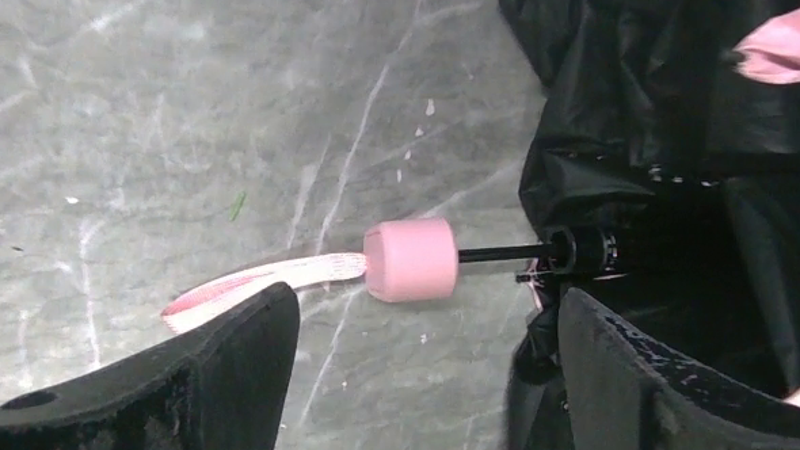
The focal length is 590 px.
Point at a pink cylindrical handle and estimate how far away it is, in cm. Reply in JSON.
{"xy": [410, 259], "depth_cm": 22.0}
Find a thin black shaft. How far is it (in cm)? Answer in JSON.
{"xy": [502, 255], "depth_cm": 25.6}
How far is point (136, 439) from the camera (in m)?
0.07
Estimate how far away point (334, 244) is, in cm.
23.9
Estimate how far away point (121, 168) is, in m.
0.21
